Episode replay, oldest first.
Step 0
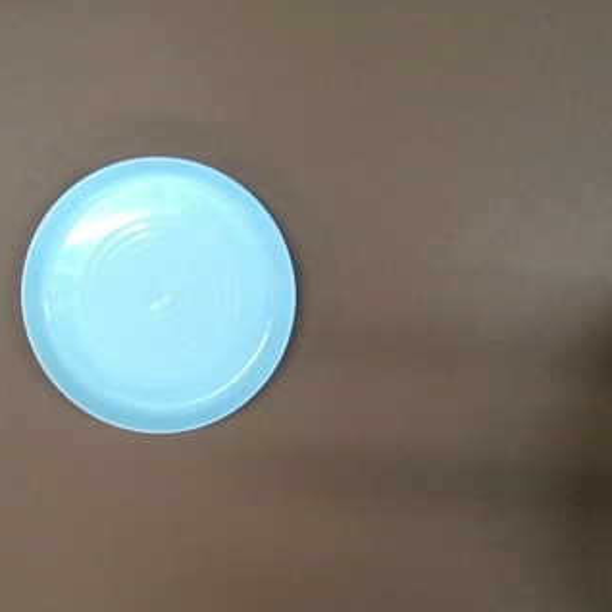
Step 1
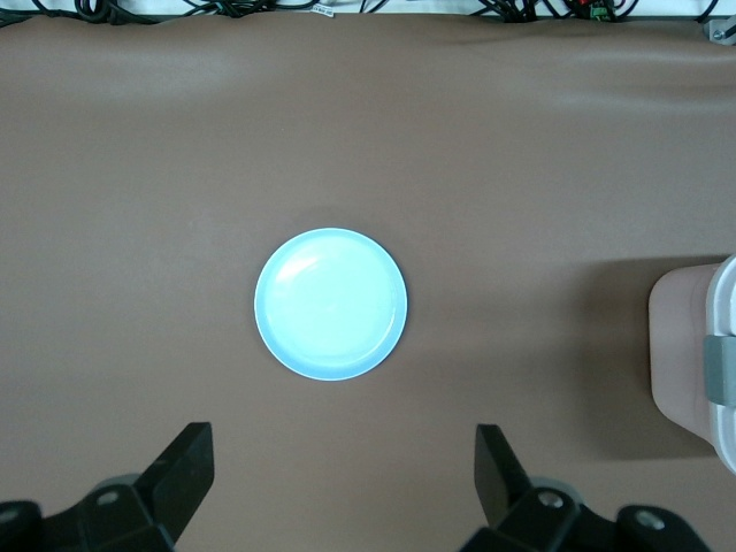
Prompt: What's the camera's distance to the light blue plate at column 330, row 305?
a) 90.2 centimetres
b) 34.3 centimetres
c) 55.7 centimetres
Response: c)

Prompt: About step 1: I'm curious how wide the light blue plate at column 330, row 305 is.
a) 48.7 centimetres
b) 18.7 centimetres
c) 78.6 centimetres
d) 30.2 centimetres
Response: b)

